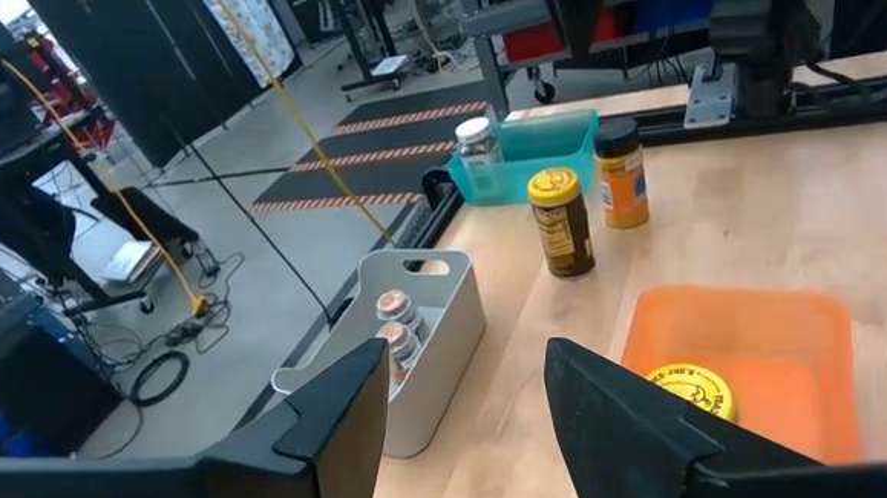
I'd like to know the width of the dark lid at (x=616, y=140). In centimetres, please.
4 cm.

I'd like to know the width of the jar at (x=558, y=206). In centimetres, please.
5 cm.

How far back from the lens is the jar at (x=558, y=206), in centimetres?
47 cm.

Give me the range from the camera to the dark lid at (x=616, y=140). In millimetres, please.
494 mm.

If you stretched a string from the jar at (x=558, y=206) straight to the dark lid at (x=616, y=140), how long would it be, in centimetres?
10 cm.

